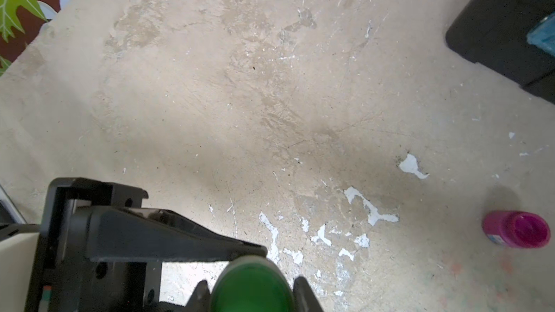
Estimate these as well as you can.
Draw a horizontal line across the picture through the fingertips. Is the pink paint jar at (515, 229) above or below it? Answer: The pink paint jar at (515, 229) appears above the fingertips in the picture.
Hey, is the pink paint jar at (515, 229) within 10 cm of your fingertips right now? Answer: No.
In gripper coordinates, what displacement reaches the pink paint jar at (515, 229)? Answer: Shift 25.2 cm to the right, 6.8 cm down and 11.1 cm forward.
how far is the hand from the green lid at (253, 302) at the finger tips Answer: 0.7 cm, roughly.
